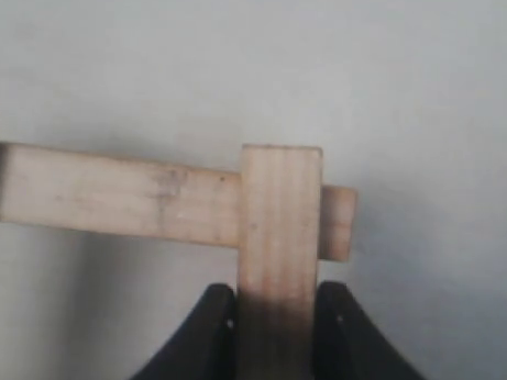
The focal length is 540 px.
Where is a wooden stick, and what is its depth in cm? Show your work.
Location: (279, 204)
Edges: (239, 306), (312, 309)
Apparent size = sqrt((312 - 239)^2 + (309 - 306)^2) = 73 px
Real size ≈ 1.4 cm
Depth = focal length * real size / apparent size = 540 * 1.4 / 73 = 10.4 cm
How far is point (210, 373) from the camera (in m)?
0.081
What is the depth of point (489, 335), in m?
0.190
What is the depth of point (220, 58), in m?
0.165
